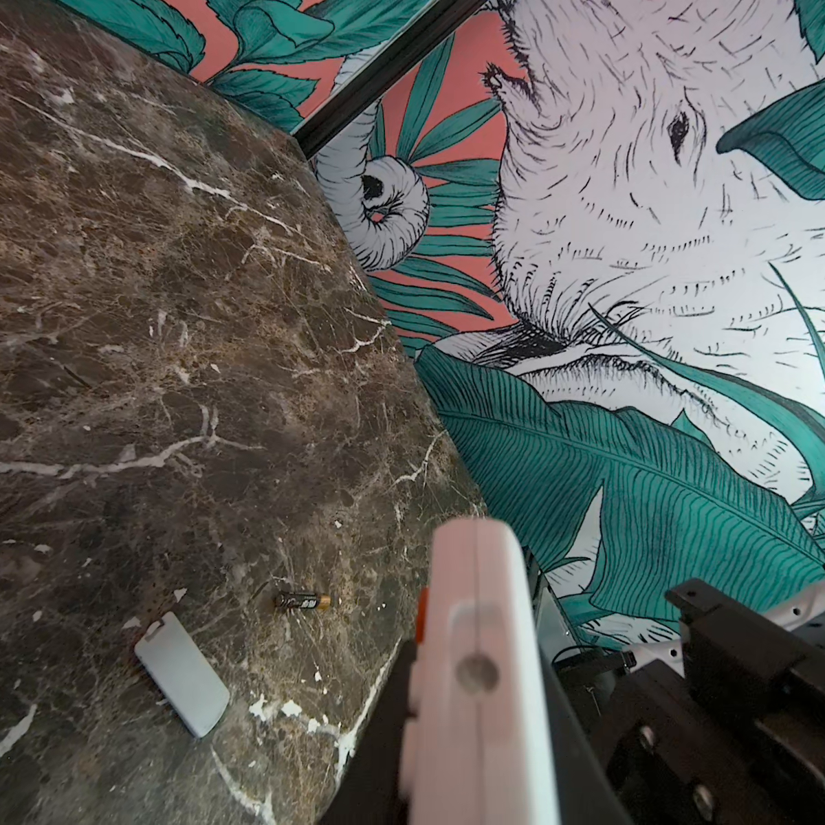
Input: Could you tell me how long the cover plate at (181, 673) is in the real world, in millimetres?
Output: roughly 63 millimetres
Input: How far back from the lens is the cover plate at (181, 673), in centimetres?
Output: roughly 24.5 centimetres
